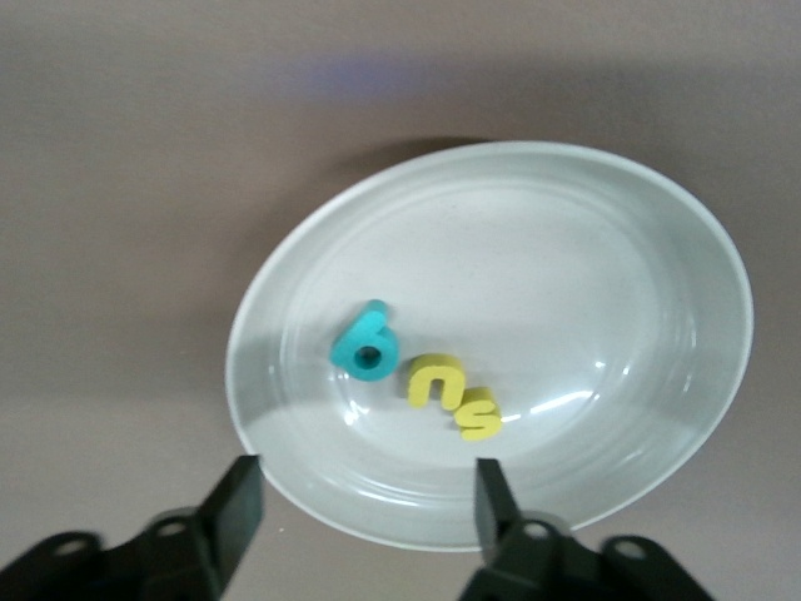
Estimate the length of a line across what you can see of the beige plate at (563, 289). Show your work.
Real size ≈ 19.1 cm
Edge pixels: (228, 401), (748, 288)
Apparent size = √((748 - 228)² + (401 - 288)²) = 532 px
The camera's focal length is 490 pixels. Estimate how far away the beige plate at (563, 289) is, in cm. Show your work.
Distance from the camera = focal length · real size / apparent size = 490 · 19.1 / 532 = 17.6 cm
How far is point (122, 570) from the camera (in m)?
0.10
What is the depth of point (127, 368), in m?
0.21
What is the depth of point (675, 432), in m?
0.21
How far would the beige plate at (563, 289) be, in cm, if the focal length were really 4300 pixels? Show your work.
Distance from the camera = focal length · real size / apparent size = 4300 · 19.1 / 532 = 154.4 cm
